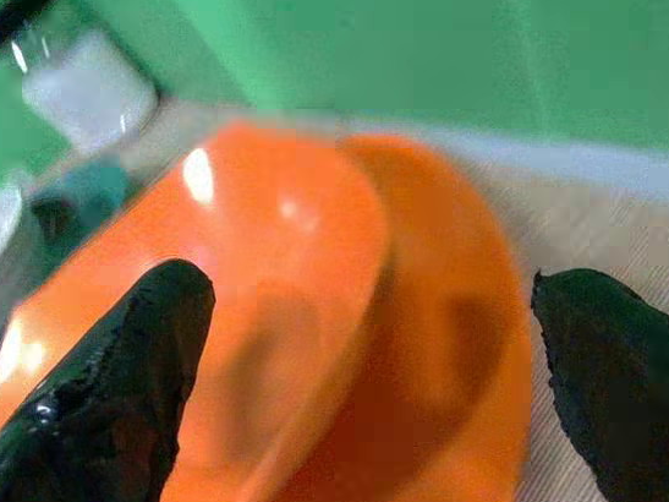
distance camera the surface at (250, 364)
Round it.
Roughly 19 centimeters.

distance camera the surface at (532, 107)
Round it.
Roughly 18 centimeters.

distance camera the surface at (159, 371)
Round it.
Roughly 7 centimeters.

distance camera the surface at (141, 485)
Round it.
Roughly 7 centimeters.

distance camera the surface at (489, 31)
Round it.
Roughly 17 centimeters.

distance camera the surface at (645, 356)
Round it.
Roughly 7 centimeters.

